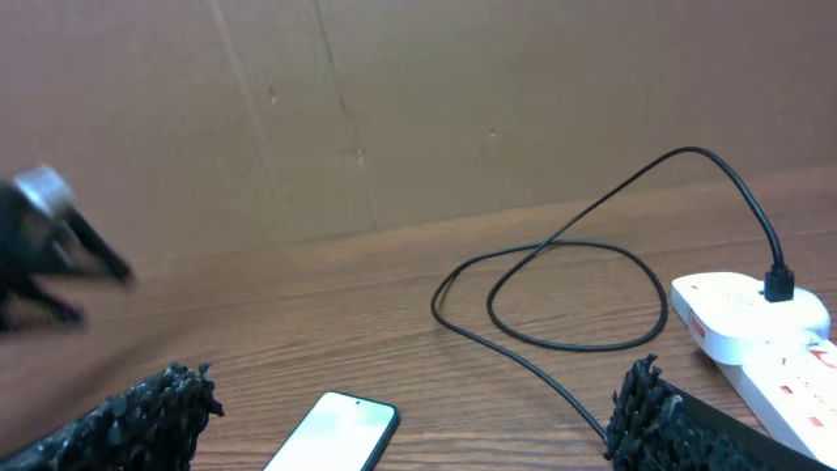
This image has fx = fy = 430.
- I want to know how far the white adapter located at <763, 338> is from the camera. Give it in meters.
- About 0.258 metres
- Along the gripper's own up/down axis, how far is the phone located at <338, 440> from the gripper's pointing line, in meters?
- 0.198 metres down
- Which side of the fingers is the white adapter located at <763, 338> on, and how far over, in meters?
- 0.213 metres to the right
